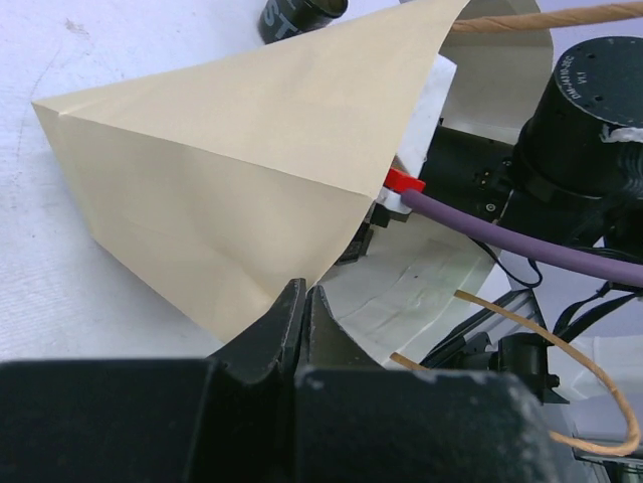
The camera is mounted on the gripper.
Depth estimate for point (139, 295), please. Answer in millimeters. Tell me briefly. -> By my estimate, point (139, 295) is 345 millimetres from the camera.
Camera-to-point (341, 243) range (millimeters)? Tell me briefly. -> Point (341, 243) sits 131 millimetres from the camera.
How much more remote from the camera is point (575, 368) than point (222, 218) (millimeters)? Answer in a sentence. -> Along the viewing axis, point (575, 368) lies beyond point (222, 218) by 275 millimetres.
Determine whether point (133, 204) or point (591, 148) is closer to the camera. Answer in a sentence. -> Of point (591, 148) and point (133, 204), the one nearer the lens is point (591, 148).
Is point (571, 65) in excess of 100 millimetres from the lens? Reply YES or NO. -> YES
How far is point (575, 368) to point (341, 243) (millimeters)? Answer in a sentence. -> Taking depth into account, point (575, 368) and point (341, 243) are 435 millimetres apart.
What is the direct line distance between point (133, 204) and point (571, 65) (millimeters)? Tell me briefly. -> distance from point (133, 204) to point (571, 65) is roughly 213 millimetres
